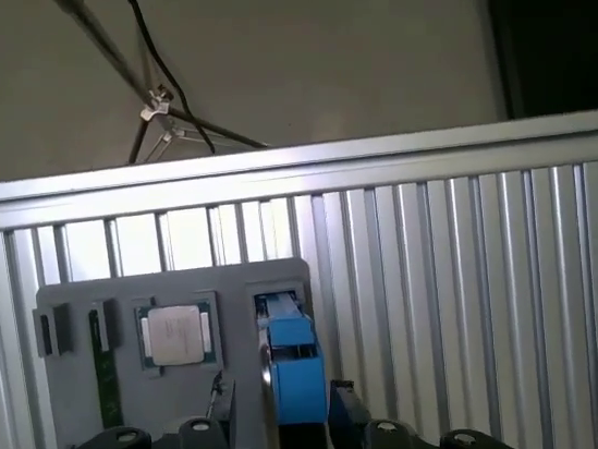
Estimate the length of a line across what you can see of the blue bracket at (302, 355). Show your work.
True size: about 2.0 cm
Edge pixels: (273, 362), (322, 352)
Size in the image = sqrt((322 - 273)^2 + (362 - 352)^2) = 50 px
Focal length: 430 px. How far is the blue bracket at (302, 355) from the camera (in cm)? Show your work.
Distance from the camera = focal length * true size / size in the image = 430 * 2.0 / 50 = 17.2 cm
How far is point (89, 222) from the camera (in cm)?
32.3
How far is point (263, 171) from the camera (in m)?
0.32
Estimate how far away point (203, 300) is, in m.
0.31
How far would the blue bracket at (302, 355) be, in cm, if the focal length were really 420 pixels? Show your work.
Distance from the camera = focal length * true size / size in the image = 420 * 2.0 / 50 = 16.8 cm
